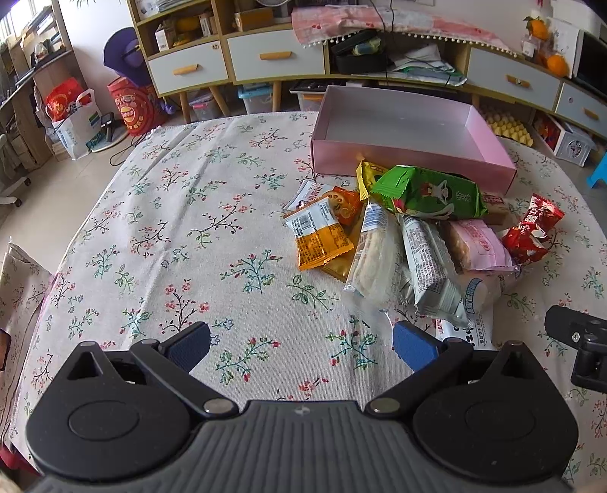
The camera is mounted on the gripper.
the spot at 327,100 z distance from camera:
376 mm
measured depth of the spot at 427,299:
162 mm
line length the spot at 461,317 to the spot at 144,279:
284 mm
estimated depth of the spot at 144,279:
260 mm
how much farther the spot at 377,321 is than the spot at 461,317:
56 mm
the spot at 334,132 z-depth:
377 mm
